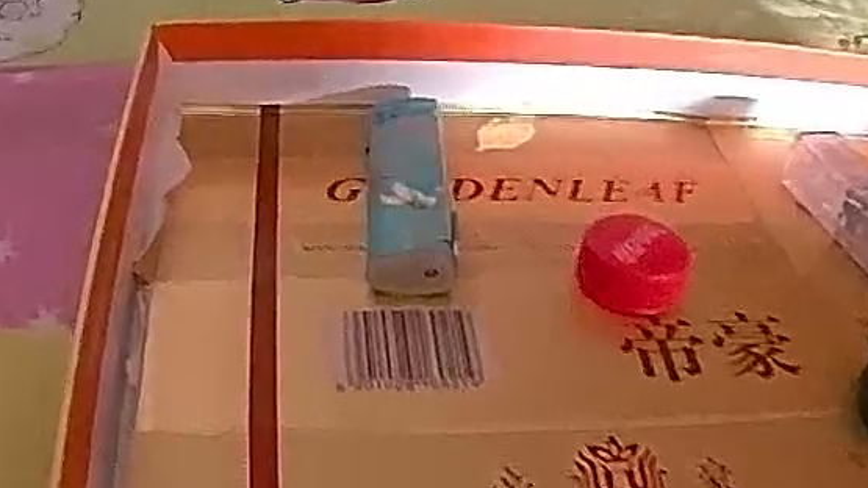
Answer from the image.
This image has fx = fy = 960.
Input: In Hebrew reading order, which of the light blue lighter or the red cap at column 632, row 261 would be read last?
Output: the light blue lighter
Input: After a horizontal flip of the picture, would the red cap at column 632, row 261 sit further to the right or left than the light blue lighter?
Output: left
